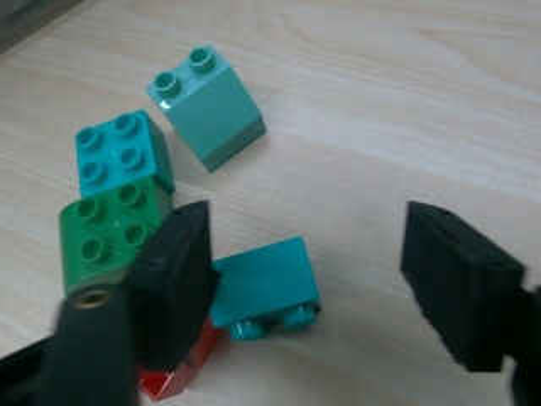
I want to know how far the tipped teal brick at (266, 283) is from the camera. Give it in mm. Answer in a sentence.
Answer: In camera coordinates, the tipped teal brick at (266, 283) has a depth of 106 millimeters.
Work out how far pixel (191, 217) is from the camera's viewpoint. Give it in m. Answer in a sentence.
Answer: Pixel (191, 217) has a depth from the camera of 0.089 meters.
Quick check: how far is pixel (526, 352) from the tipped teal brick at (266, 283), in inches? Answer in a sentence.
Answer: The actual distance between pixel (526, 352) and the tipped teal brick at (266, 283) is close to 2.5 inches.
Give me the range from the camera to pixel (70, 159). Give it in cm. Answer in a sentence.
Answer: In this image, the depth of pixel (70, 159) is roughly 17.4 centimeters.
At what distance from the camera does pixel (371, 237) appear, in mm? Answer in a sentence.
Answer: The camera is separated from pixel (371, 237) by 138 millimeters.
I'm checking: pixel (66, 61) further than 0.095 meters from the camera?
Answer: Yep
